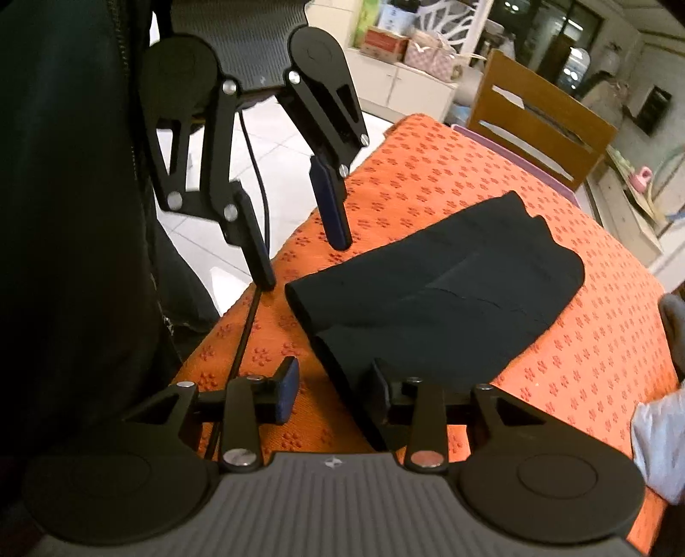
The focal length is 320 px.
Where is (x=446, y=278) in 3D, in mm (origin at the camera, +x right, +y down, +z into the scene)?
(84, -10, 237)

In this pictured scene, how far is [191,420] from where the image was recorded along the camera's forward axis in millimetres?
72

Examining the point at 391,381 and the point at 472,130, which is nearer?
the point at 391,381

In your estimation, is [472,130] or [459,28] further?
[459,28]

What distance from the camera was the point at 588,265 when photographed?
31.7cm

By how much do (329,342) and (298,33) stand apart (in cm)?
17.7

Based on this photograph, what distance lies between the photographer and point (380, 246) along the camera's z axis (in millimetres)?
241

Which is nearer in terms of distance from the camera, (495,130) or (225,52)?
(225,52)

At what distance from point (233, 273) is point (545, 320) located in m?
1.108

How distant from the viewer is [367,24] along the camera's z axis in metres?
1.683

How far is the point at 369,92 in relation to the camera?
205.3 centimetres

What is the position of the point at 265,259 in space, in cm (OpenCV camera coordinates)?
(-3.9, -1.7, 17.2)

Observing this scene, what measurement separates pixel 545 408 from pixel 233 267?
1156 millimetres

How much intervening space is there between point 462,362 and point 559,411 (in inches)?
4.43

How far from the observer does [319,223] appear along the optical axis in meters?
0.255

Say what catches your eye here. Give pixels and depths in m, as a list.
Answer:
- wooden chair (539, 115): 0.679 m

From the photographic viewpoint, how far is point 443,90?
1821mm

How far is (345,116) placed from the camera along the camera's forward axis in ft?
0.557
